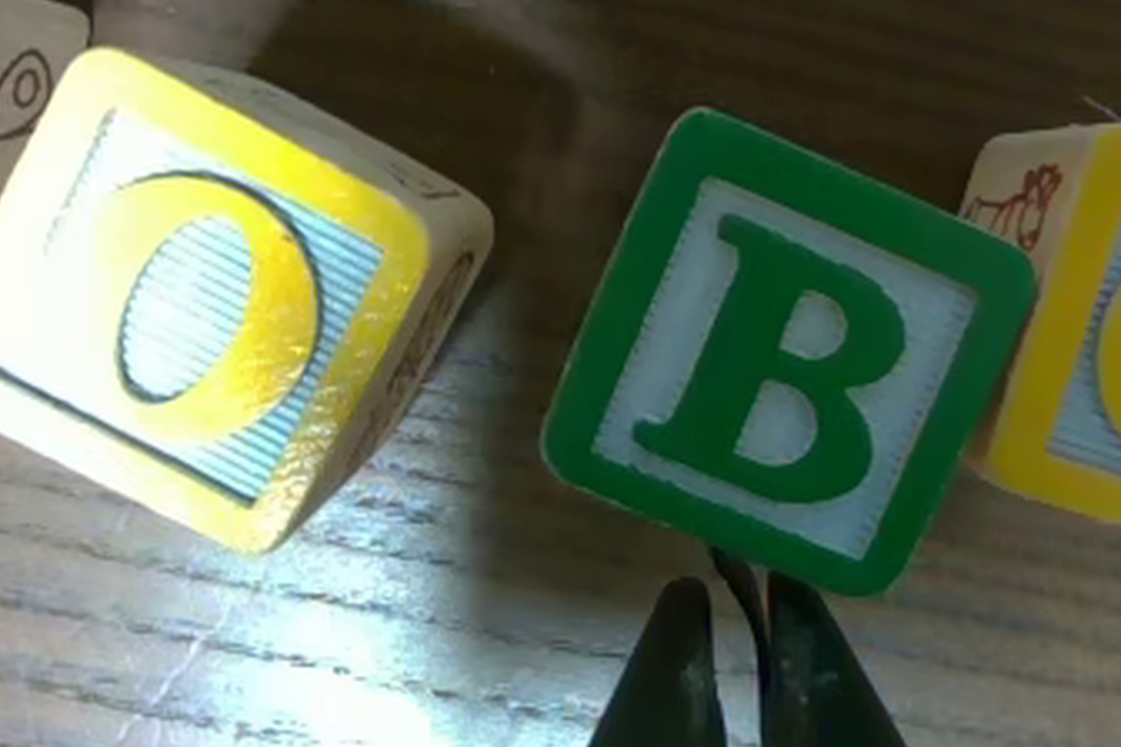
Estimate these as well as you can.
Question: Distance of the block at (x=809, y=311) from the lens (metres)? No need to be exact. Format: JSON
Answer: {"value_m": 0.08}

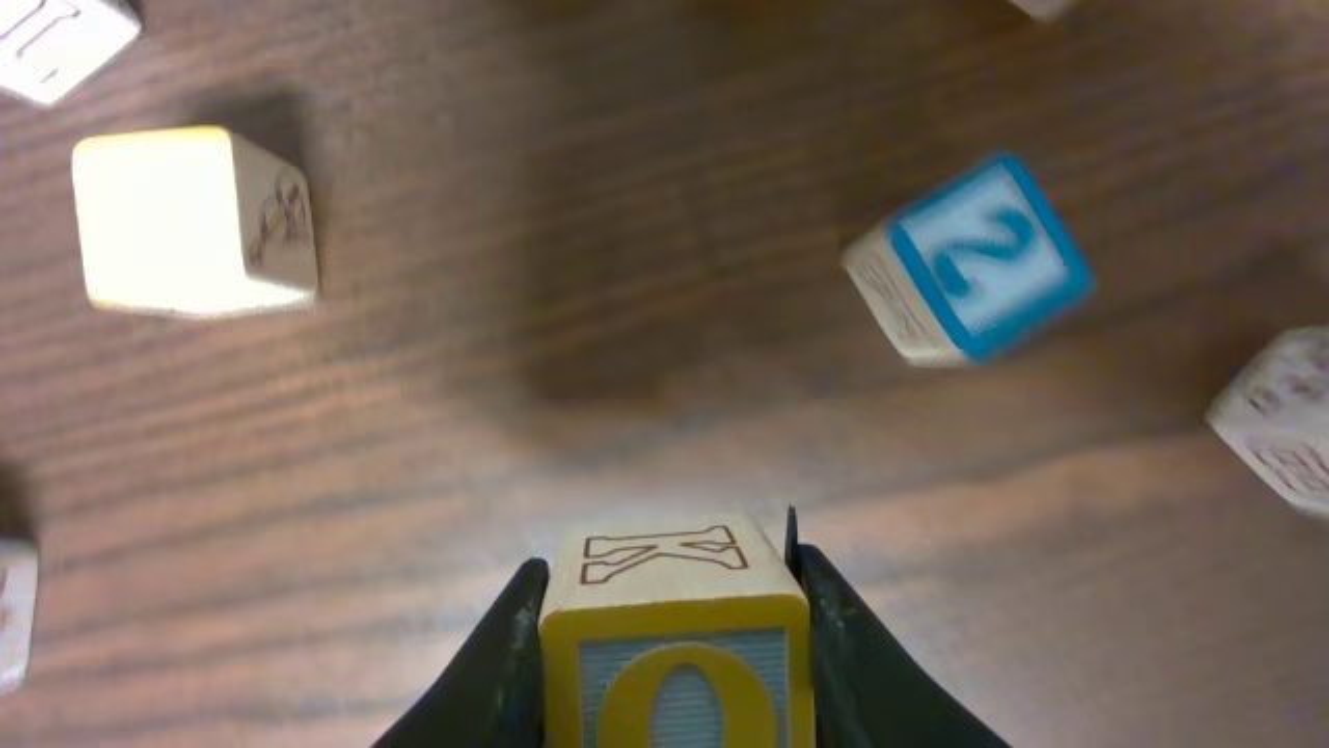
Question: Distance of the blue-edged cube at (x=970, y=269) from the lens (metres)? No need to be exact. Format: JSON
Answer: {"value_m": 0.13}

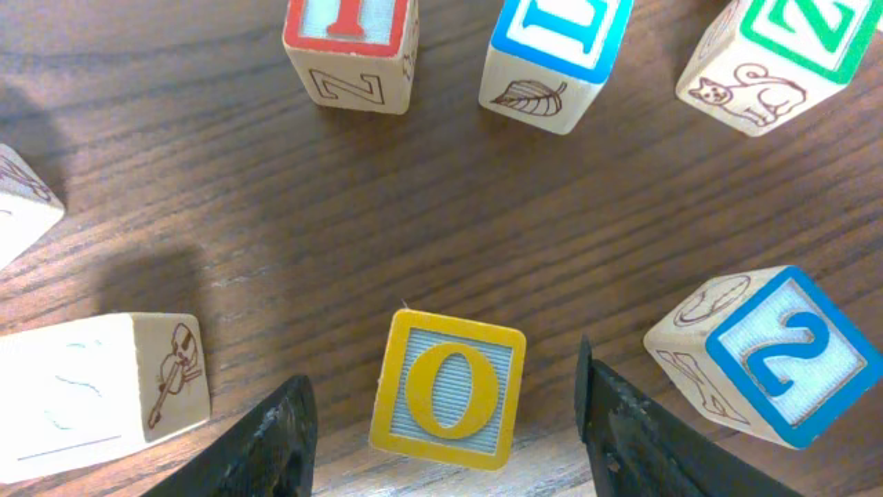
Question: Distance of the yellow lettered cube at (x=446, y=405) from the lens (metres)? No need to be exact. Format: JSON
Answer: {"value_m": 0.09}

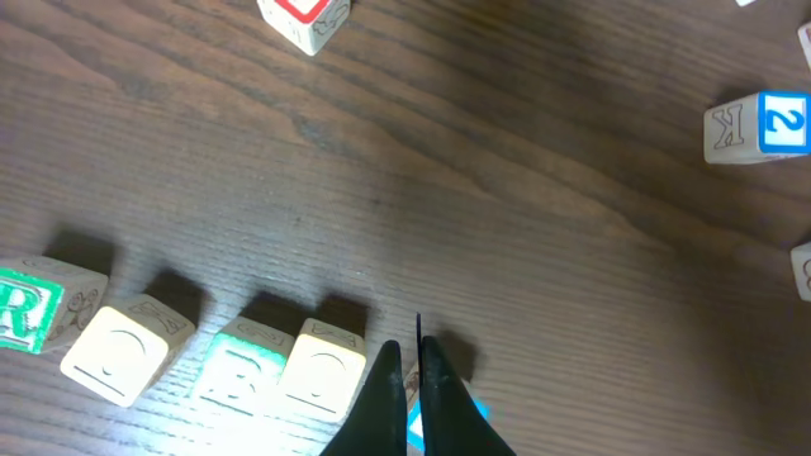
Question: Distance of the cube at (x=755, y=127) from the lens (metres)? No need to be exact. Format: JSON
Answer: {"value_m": 0.19}

